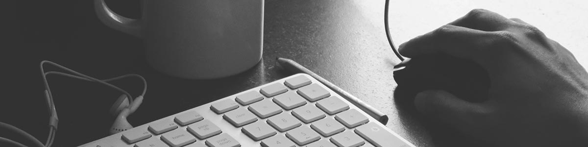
Prompt: What is the longest measurement of the white earbud in centimetres? Round it. Leave out the unit.
Response: 3

Prompt: How far from the camera would you say the black mouse near column 441, row 78 is in centimetres? Round it. Leave out the unit.
Response: 71

Prompt: With the gripper opened to 4.1 cm, will the white earbud fit between the fingers?
Response: yes

